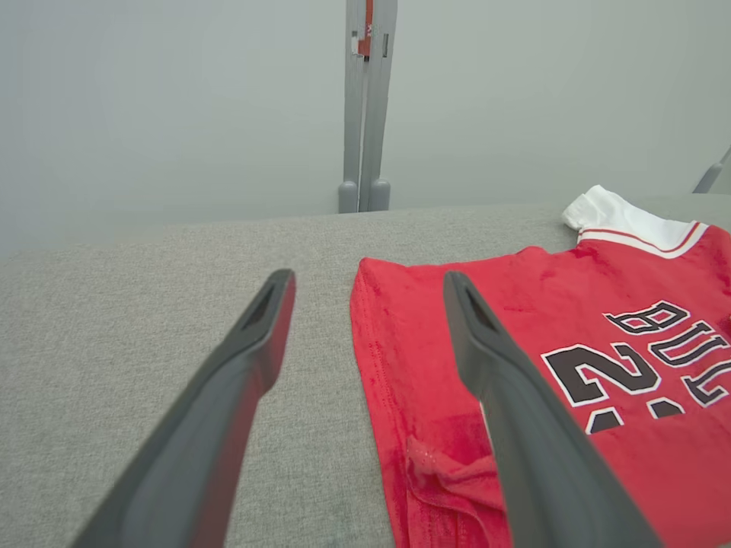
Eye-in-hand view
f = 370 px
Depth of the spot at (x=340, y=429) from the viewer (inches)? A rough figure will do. approx. 9 inches
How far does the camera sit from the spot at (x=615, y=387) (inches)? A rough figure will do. approx. 11 inches
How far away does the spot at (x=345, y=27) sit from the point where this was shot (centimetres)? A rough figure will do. approx. 56 centimetres
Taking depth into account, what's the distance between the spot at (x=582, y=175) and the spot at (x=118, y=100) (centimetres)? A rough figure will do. approx. 97 centimetres
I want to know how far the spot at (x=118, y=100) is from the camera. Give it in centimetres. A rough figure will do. approx. 55 centimetres
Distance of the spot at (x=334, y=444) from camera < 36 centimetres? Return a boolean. true
